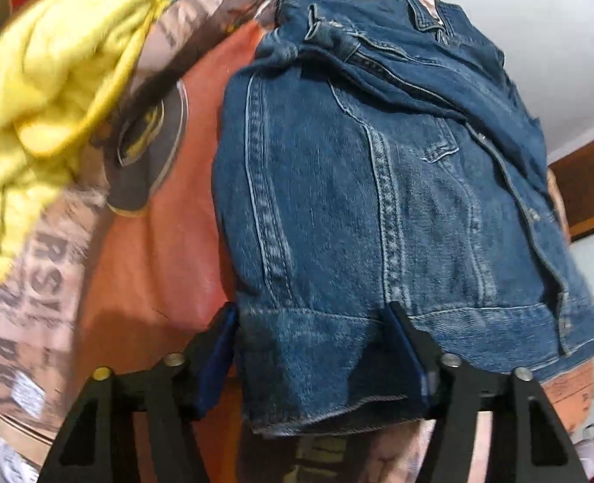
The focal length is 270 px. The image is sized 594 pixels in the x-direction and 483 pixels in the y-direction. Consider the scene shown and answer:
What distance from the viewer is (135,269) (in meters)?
0.128

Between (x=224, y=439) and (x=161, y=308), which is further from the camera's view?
(x=161, y=308)

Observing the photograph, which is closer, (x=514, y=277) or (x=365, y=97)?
(x=514, y=277)

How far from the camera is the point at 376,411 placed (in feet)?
0.310

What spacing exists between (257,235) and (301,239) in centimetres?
2.0

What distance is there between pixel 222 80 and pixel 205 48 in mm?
57

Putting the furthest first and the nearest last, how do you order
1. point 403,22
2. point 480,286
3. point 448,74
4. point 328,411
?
1. point 403,22
2. point 448,74
3. point 480,286
4. point 328,411

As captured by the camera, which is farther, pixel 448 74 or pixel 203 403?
pixel 448 74

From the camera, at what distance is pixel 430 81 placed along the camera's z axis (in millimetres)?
208

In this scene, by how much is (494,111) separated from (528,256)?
0.207m

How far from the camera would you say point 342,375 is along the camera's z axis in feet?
0.309

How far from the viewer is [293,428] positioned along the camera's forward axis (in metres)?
0.091

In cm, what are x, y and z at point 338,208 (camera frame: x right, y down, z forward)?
(2.0, -1.6, 12.7)

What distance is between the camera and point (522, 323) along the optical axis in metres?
0.110

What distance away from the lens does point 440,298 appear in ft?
0.382

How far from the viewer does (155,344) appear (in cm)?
11.7

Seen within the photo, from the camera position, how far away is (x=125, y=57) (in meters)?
0.117

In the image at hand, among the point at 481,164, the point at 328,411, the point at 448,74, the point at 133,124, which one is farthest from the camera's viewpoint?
the point at 448,74

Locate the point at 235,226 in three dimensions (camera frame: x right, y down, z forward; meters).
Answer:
(-0.028, -0.007, 0.119)

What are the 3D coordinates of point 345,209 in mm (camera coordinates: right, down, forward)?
(23, -15, 127)

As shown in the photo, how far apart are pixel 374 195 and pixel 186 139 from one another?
0.116m

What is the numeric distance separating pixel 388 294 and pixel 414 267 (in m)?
0.021

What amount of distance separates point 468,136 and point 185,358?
27.5 centimetres
